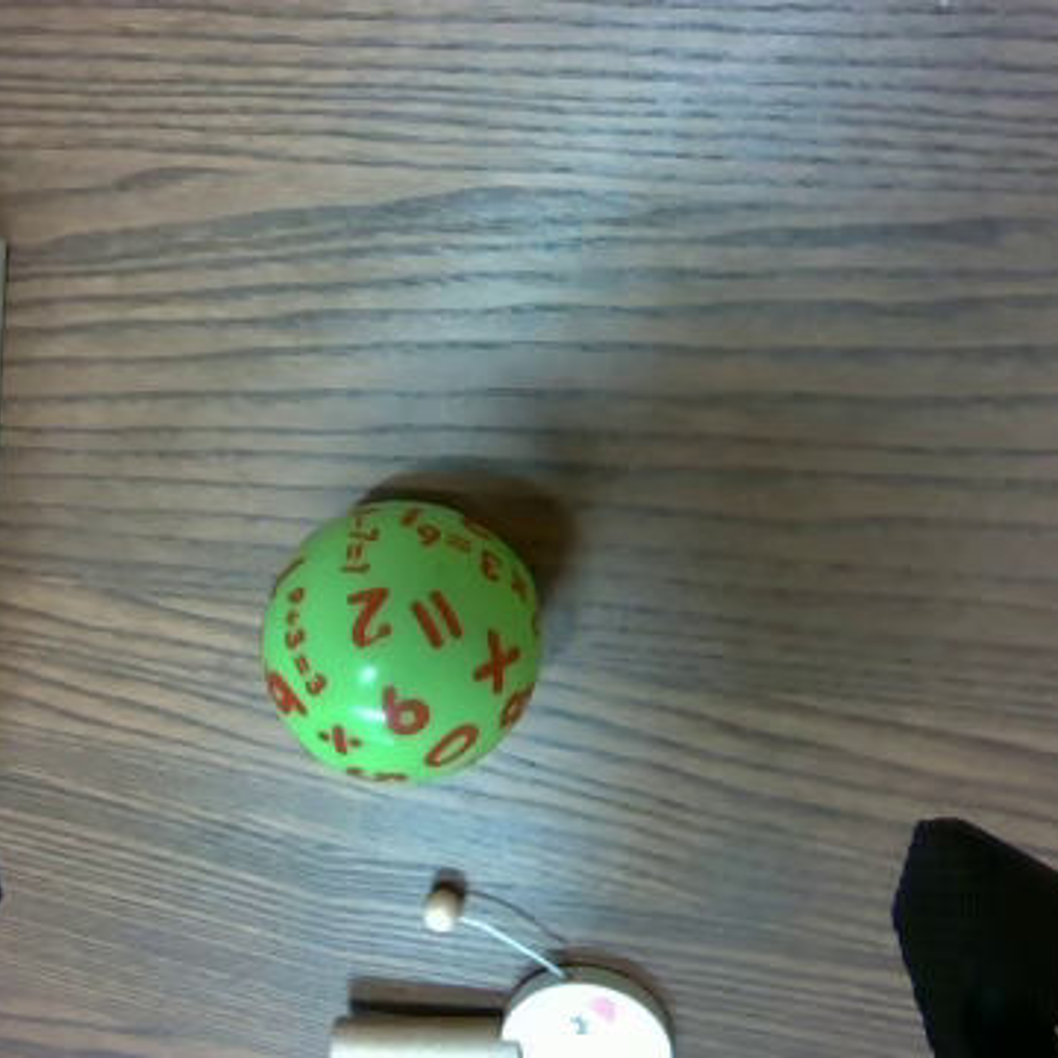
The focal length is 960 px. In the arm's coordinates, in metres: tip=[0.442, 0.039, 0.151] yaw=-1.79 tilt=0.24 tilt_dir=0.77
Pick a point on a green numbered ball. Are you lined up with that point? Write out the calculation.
Green numbered ball: pixel (404, 598)
Where the gripper would land: (559, 485)
Offset right in the image ≈ -0.027 m
Offset up in the image ≈ -0.011 m
Image right, in the arm's axes = (cos(yaw), sin(yaw)) = (cos(-1.79), sin(-1.79)) = (-0.217, -0.976)
Image up, in the arm's axes = (-sin(yaw), cos(yaw)) = (0.976, -0.217)
Move = offset right × image right + offset up × image up = -0.027 × (-0.217, -0.976) + (-0.011) × (0.976, -0.217) = (-0.005, 0.029) m
Target = tip + move = (0.442, 0.039) + (-0.005, 0.029) = (0.437, 0.068) m
Length of the move = √((-0.005)² + 0.029²) = 0.029 m
Lined up (within 0.02 m)? 0.029 ≥ 0.02, so no
